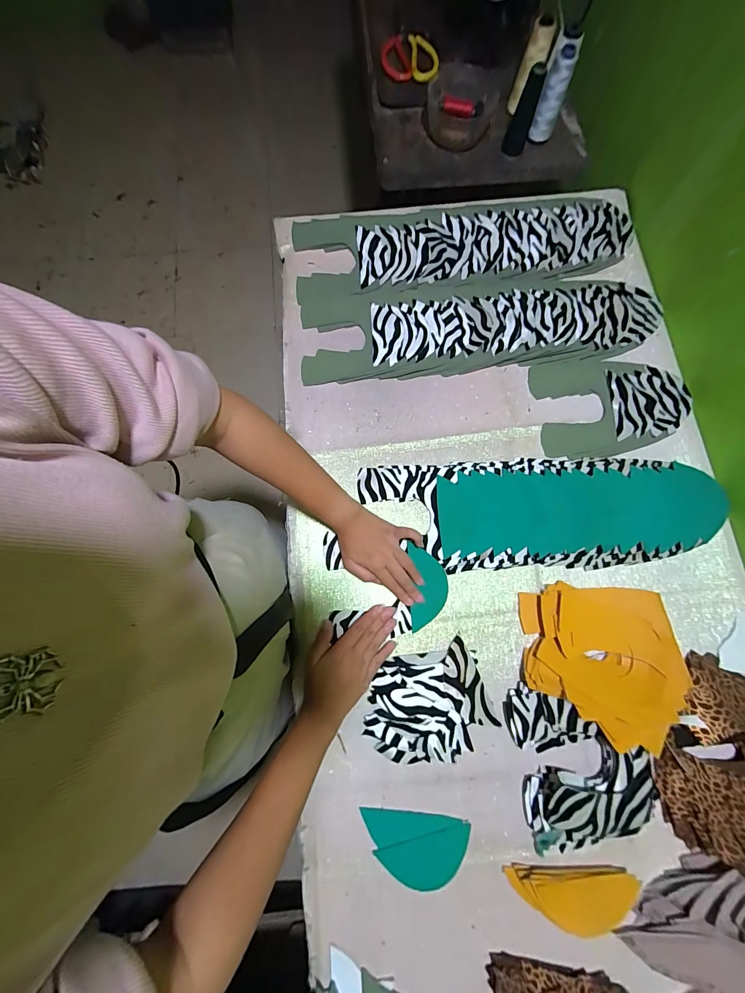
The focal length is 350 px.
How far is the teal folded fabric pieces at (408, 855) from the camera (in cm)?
41.3
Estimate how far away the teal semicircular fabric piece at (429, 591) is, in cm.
47.8
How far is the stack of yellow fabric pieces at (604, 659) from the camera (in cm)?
43.1
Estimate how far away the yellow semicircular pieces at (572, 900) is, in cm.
39.0
